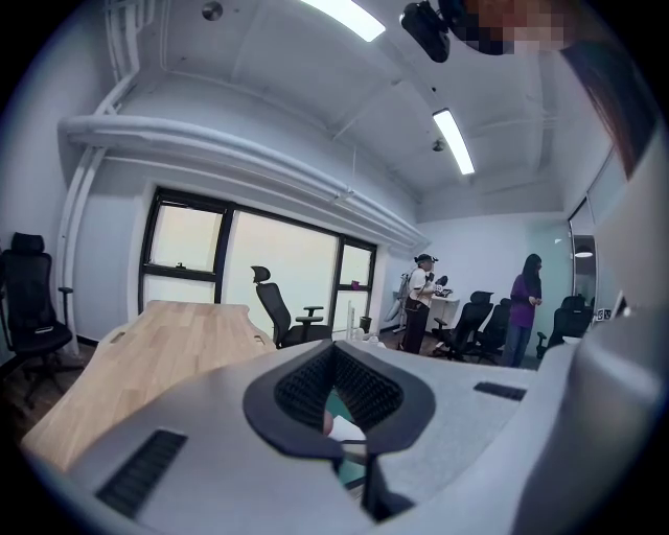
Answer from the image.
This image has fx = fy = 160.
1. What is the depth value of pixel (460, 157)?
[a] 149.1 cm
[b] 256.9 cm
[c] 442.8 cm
a
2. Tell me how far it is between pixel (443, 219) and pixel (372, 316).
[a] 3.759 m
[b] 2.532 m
b
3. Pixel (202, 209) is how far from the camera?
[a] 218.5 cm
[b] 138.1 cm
b
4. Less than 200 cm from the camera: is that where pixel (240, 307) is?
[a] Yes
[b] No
a
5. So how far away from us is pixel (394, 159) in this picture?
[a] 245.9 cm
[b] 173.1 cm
a
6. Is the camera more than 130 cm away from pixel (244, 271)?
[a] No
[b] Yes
b
